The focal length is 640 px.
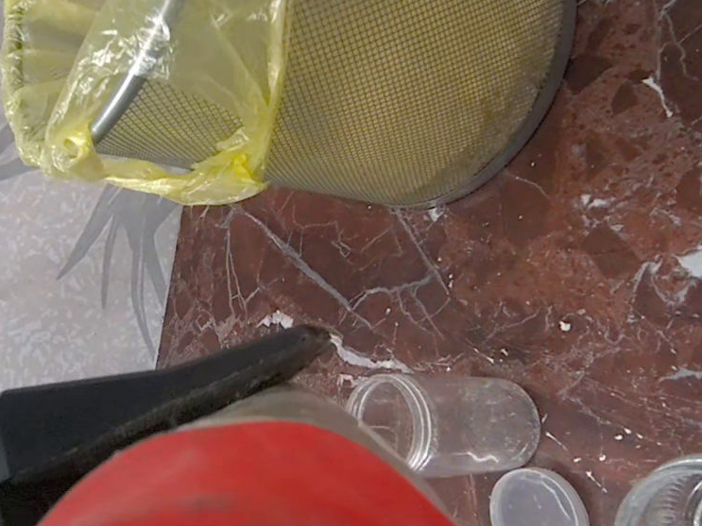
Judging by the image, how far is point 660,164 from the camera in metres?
0.395

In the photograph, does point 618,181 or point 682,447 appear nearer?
point 682,447

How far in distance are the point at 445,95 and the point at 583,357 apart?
0.546 ft

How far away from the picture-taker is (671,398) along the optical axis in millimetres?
377

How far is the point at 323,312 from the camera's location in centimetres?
56.5

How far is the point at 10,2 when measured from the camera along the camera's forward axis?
388 millimetres

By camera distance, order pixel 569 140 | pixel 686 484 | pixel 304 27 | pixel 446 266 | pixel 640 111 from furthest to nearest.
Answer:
pixel 446 266 → pixel 569 140 → pixel 640 111 → pixel 686 484 → pixel 304 27

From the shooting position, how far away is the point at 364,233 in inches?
21.36

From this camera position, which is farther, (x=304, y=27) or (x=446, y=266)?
(x=446, y=266)

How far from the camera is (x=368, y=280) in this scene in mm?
532

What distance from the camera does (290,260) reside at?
604mm

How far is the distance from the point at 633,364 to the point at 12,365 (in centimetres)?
65.7

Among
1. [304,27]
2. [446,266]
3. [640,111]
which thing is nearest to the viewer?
[304,27]

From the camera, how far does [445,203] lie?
1.610 ft

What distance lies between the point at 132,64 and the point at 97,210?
22.90 inches

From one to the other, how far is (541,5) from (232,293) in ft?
1.268

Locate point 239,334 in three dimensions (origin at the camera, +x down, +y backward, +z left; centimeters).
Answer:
(7.0, -64.6, 12.0)

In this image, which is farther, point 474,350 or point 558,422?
point 474,350

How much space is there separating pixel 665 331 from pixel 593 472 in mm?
85

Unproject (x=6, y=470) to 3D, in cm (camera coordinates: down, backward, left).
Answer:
(4.4, -13.3, 7.9)

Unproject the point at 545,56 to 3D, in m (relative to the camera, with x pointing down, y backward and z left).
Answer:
(-0.117, -0.421, -0.112)

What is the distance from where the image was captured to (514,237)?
45.0 centimetres

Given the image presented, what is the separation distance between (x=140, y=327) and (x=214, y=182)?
53.8 centimetres
